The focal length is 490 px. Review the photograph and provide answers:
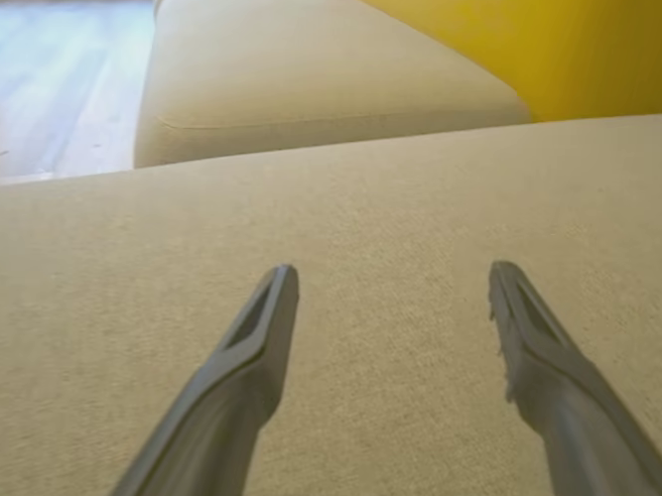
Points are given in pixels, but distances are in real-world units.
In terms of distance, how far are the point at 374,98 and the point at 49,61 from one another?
1.880 metres

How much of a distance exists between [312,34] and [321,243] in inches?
27.04

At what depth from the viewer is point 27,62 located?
1974 mm

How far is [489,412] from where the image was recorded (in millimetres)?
203

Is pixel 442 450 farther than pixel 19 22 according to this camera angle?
No

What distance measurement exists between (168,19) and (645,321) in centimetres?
110.0

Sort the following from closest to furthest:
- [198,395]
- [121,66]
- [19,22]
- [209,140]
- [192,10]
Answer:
[198,395]
[209,140]
[192,10]
[121,66]
[19,22]

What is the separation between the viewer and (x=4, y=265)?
0.988 ft

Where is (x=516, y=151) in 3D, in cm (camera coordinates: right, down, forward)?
(16.4, -8.6, 41.2)

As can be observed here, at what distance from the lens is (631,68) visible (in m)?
0.637

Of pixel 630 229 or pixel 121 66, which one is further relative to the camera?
pixel 121 66

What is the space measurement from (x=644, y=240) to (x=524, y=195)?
86 millimetres

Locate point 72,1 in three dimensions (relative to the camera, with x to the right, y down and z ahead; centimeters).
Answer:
(-158.3, -152.4, 310.0)

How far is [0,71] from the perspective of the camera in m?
1.879

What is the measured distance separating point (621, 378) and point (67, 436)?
0.240 meters

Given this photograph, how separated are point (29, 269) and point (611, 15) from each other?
2.305 feet

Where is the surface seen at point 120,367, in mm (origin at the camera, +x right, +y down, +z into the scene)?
(-94, 54, 231)

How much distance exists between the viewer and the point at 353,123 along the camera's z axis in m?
0.617

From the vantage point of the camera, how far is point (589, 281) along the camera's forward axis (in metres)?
0.263

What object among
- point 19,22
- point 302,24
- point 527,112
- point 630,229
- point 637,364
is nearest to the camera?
point 637,364

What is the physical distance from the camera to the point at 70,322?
0.255 metres

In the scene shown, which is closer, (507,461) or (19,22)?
(507,461)

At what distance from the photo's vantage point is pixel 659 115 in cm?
53.9
